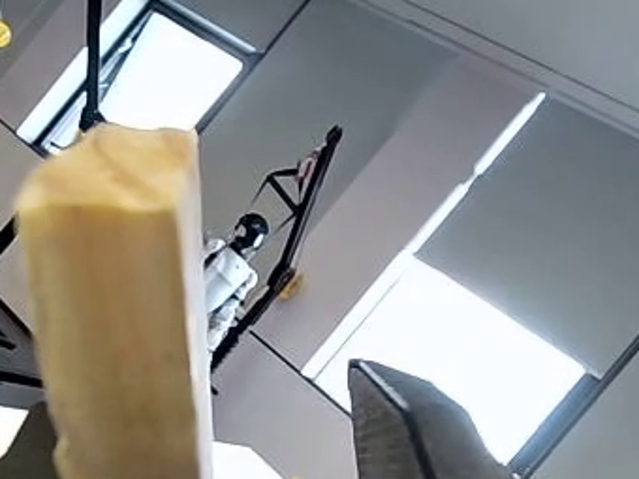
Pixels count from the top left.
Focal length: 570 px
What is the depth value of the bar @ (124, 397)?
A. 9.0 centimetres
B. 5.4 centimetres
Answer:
B.
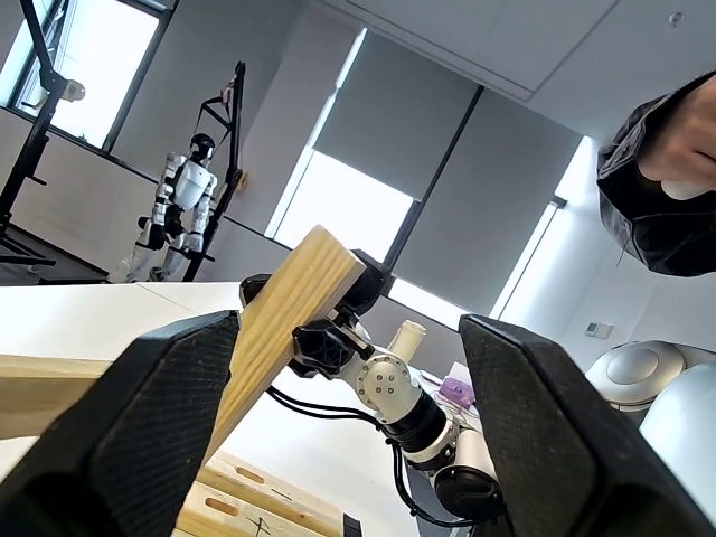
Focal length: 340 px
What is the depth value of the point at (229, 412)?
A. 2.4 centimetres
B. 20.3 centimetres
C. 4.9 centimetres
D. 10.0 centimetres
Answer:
B.
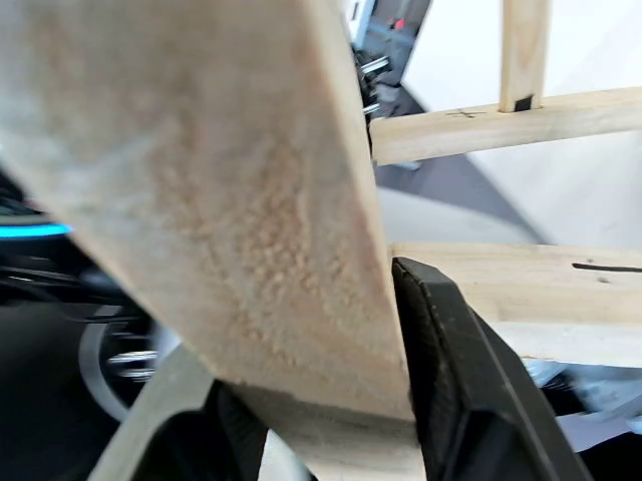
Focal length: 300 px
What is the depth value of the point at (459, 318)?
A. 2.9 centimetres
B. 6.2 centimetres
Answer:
B.
